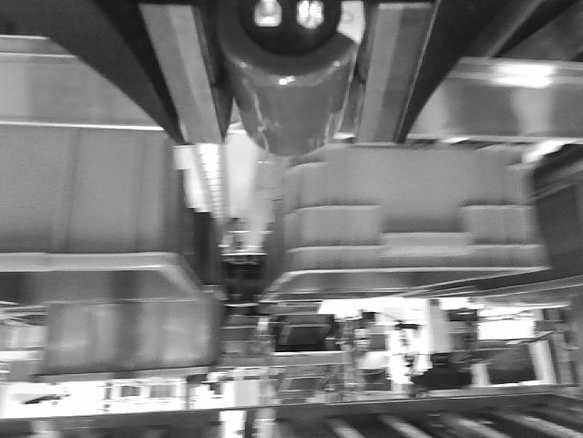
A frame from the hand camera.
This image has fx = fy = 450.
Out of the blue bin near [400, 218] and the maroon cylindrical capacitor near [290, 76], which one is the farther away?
The blue bin

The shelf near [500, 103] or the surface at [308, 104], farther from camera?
The shelf near [500, 103]

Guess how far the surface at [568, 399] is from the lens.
114.9 cm

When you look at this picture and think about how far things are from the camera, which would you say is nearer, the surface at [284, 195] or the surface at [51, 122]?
The surface at [51, 122]

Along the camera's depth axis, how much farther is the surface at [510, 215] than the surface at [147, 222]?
8.8 cm

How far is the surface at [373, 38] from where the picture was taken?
8.2 cm

